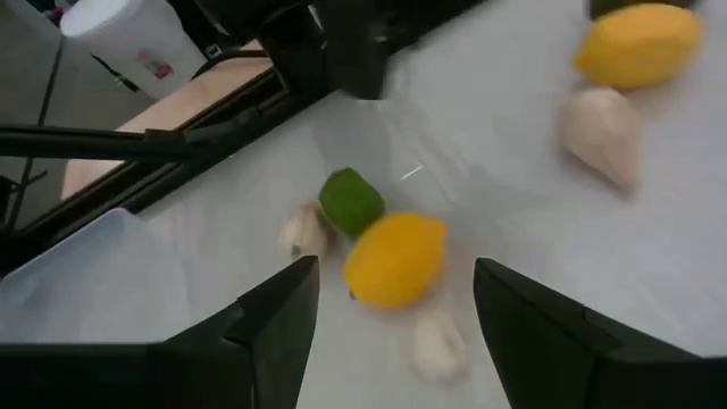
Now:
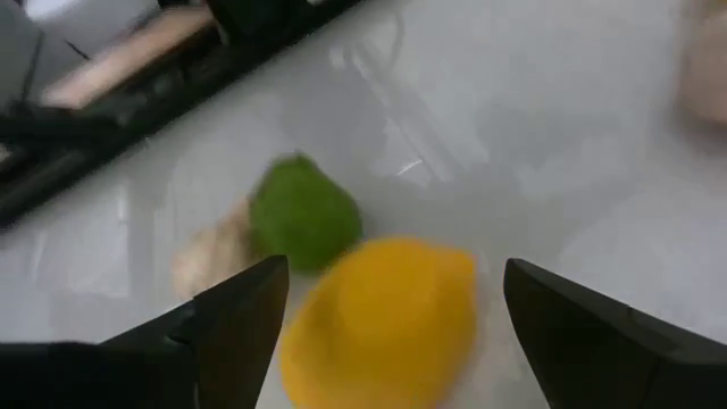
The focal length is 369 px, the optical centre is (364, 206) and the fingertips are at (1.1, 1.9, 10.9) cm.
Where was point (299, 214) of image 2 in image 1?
[350, 202]
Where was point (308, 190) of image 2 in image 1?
[353, 188]
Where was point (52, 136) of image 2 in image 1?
[152, 153]
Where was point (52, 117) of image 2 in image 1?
[152, 138]
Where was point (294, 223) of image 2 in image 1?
[348, 207]
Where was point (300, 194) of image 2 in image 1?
[349, 191]
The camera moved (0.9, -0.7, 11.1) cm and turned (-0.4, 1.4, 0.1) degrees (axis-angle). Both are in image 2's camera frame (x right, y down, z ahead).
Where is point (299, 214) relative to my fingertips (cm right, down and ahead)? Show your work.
In image 1: (350, 202)
Lens distortion: small
Corrected for the turn = (350, 202) rotated by (0.4, -1.4, -0.1) degrees = (341, 199)
Disparity in x = 341 - 299 = 42 px
Pixels from centre = 341 - 364 = -23 px
Depth = (focal length * move right - pixels from centre * move ahead) / disparity = (369 * 0.9 - (-23) * 11.1) / 42 = (332.1 - (-255.3)) / 42 = 587.4 / 42 = 14.0 cm
Right of the camera = (x - centre x) * depth / focal length = (299 - 364) * 14.0 / 369 = -2.5 cm
Down from the camera = (y - centre y) * depth / focal length = (214 - 206) * 14.0 / 369 = 0.3 cm
Offset = (right, down, depth) - fingertips = (-2.5, 0.3, 14.0) - (1.1, 1.9, 10.9) = (-3.6, -1.6, 3.1) cm
If I closed now, would that point be between the fingertips? no
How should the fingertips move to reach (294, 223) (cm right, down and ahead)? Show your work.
In image 1: (348, 207)
Lens distortion: small
Corrected for the turn = (348, 207) rotated by (0.4, -1.4, -0.1) degrees = (339, 204)
Disparity in x = 339 - 294 = 45 px
Pixels from centre = 339 - 364 = -25 px
Depth = (focal length * move right - pixels from centre * move ahead) / disparity = (369 * 0.9 - (-25) * 11.1) / 45 = (332.1 - (-277.5)) / 45 = 609.6 / 45 = 13.5 cm
Right of the camera = (x - centre x) * depth / focal length = (294 - 364) * 13.5 / 369 = -2.6 cm
Down from the camera = (y - centre y) * depth / focal length = (223 - 206) * 13.5 / 369 = 0.6 cm
Offset = (right, down, depth) - fingertips = (-2.6, 0.6, 13.5) - (1.1, 1.9, 10.9) = (-3.7, -1.3, 2.6) cm
If I closed now, would that point be between the fingertips? no
